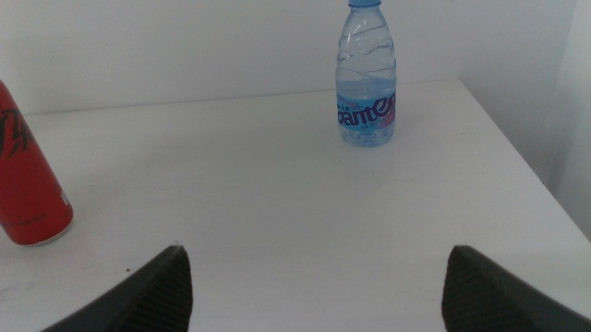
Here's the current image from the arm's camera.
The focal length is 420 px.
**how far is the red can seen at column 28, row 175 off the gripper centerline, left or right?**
To be in line with the red can seen at column 28, row 175, the fingertips should slide 23.1 cm to the left.

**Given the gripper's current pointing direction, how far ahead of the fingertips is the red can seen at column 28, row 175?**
The forward distance from the fingertips along the gripper's pointing direction to the red can seen at column 28, row 175 is 22.5 cm.

